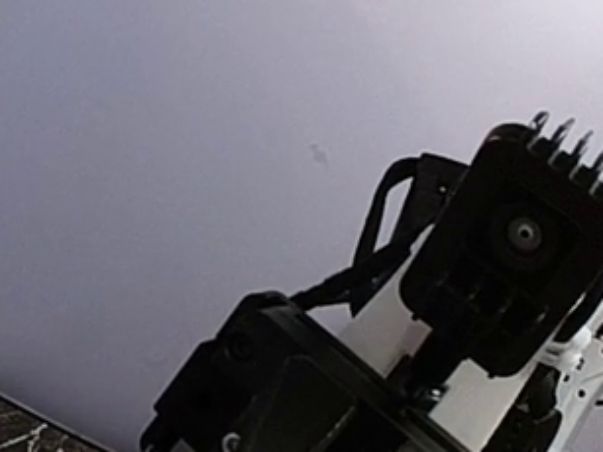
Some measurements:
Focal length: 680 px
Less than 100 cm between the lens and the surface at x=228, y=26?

yes

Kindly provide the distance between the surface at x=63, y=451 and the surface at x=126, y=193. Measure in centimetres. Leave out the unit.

30.6

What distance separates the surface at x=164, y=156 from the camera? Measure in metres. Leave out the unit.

0.753

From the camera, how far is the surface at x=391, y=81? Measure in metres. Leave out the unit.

0.702

